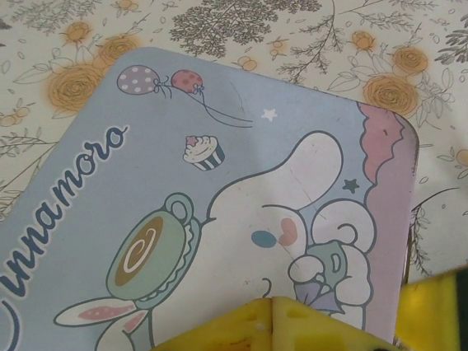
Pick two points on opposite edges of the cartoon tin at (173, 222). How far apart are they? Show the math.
Real span ≈ 13.3 cm
Opposite edges: (8, 218), (408, 228)
Apparent span = √((408 - 8)² + (228 - 218)²) = 400 px
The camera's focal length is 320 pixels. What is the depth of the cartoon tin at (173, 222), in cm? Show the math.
Depth = focal length · real span / apparent span = 320 · 13.3 / 400 = 10.6 cm
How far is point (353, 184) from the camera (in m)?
0.113
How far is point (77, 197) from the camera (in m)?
0.108
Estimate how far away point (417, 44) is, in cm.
25.0
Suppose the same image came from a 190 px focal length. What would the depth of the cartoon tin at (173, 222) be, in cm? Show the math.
Depth = focal length · real span / apparent span = 190 · 13.3 / 400 = 6.3 cm
